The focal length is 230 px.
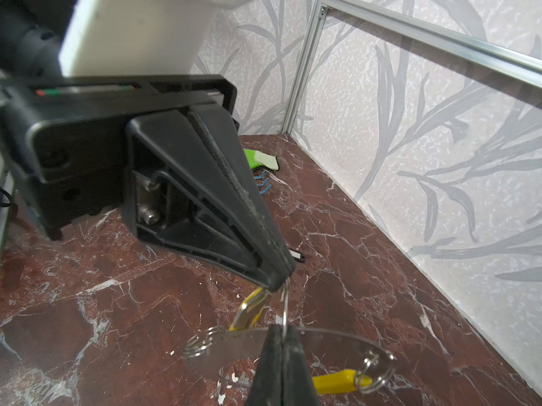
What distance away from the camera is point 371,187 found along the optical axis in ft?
2.129

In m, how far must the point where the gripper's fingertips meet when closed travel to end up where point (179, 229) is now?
0.067

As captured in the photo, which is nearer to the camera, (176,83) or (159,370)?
(176,83)

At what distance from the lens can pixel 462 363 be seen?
391mm

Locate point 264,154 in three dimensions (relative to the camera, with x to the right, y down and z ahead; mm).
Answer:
(-18, -134, 686)

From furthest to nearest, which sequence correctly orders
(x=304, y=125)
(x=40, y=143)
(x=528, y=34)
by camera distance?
1. (x=304, y=125)
2. (x=528, y=34)
3. (x=40, y=143)

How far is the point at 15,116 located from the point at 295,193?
1.868ft

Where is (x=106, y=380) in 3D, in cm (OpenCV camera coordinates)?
(-19.2, 19.6, 27.4)

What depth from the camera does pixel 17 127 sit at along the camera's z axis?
0.071 metres

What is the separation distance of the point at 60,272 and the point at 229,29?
63.4 centimetres

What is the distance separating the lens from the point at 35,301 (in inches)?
12.32

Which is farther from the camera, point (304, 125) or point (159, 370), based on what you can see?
point (304, 125)

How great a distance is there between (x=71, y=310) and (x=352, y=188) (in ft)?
2.210

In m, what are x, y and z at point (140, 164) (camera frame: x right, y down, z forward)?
(-0.051, -0.014, 0.092)

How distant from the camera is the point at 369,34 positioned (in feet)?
1.925

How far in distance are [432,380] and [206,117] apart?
49.3 centimetres

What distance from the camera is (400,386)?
0.341 meters

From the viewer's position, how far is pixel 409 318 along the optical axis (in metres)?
0.429

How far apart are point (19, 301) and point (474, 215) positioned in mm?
773

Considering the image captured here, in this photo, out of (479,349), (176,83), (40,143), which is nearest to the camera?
(40,143)

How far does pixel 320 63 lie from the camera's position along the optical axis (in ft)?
2.410

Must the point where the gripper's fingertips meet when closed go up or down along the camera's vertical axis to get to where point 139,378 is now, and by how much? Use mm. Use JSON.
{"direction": "down", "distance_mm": 148}

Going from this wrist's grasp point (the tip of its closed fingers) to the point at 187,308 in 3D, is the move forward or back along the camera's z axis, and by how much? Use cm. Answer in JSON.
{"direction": "forward", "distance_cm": 25.6}

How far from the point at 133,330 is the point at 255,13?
2.397 feet

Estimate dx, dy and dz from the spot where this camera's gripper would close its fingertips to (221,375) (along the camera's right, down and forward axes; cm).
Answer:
(-6.7, 16.0, 20.6)

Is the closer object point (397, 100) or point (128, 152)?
point (128, 152)

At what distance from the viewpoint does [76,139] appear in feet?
0.248
